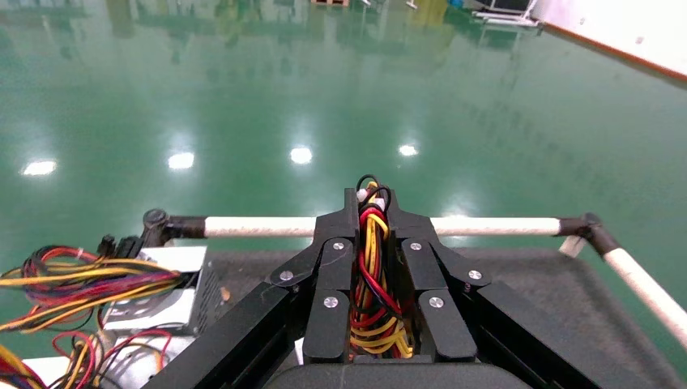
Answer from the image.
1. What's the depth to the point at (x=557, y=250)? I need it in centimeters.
59.8 centimeters.
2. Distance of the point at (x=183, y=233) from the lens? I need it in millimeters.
455 millimeters.
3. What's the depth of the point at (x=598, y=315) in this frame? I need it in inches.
19.7 inches.
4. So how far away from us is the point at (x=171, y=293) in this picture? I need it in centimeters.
31.1 centimeters.
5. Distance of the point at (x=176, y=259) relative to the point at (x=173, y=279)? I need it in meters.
0.029 meters.
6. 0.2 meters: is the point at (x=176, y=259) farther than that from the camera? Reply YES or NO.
YES.
